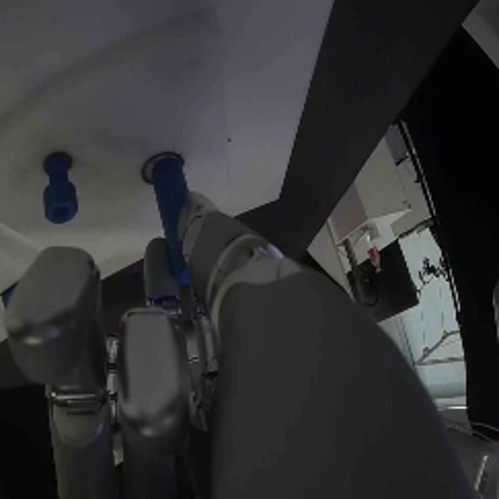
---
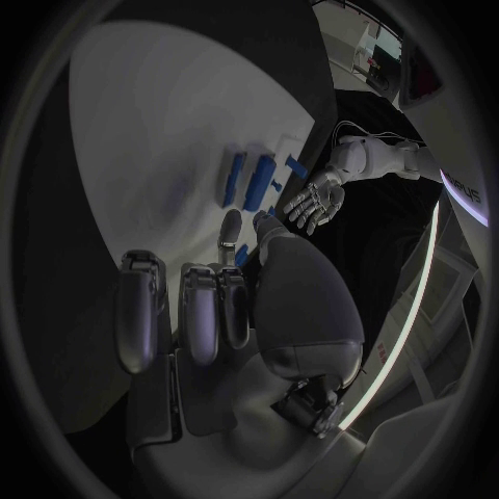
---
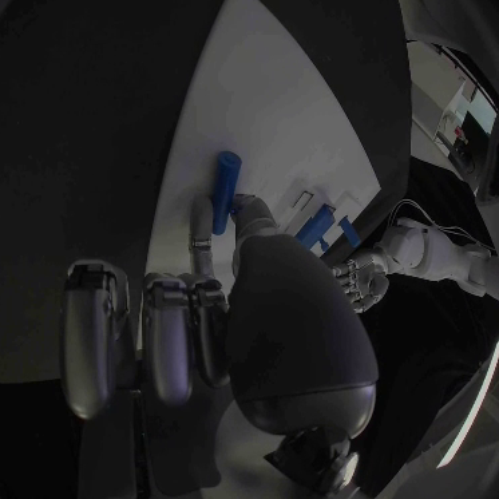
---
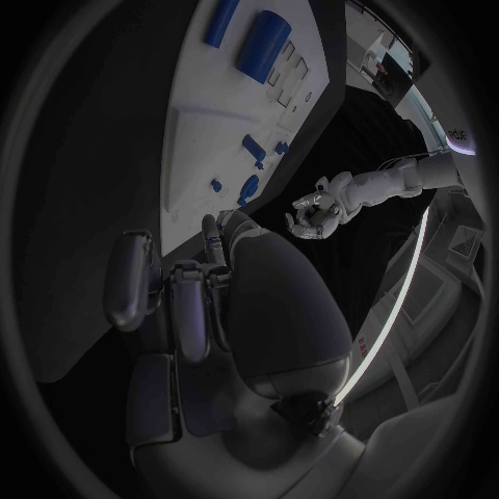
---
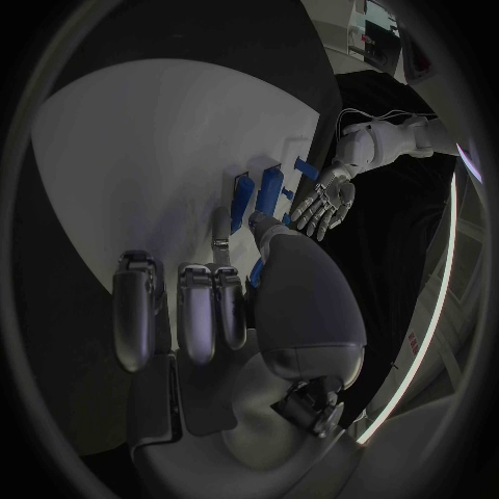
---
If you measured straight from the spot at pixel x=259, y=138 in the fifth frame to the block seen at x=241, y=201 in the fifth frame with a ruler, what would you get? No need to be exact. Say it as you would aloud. six centimetres
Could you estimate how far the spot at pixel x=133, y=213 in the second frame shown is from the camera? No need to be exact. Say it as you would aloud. eight centimetres
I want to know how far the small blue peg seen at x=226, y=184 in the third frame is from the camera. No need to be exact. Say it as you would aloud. eleven centimetres
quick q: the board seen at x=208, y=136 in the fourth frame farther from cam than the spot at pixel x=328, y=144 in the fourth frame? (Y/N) N
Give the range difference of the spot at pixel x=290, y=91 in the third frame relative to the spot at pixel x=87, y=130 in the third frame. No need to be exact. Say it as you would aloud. four centimetres
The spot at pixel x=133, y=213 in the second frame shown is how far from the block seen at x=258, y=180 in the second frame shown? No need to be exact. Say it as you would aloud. thirteen centimetres
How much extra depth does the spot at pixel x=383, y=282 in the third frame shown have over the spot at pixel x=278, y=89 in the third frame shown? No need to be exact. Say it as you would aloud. twenty-four centimetres
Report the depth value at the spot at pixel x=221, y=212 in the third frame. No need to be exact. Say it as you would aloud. thirteen centimetres
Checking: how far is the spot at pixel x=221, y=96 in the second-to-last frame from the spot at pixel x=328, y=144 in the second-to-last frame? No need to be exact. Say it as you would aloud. ninety-seven centimetres
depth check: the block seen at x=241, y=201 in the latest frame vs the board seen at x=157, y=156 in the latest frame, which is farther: the block
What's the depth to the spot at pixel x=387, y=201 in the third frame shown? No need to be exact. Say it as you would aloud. forty-four centimetres
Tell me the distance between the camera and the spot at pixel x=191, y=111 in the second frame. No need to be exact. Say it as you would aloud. seven centimetres
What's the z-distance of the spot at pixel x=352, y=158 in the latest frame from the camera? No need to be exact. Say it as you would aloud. twenty-seven centimetres
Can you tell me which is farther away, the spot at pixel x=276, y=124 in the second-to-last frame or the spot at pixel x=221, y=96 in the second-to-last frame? the spot at pixel x=276, y=124 in the second-to-last frame
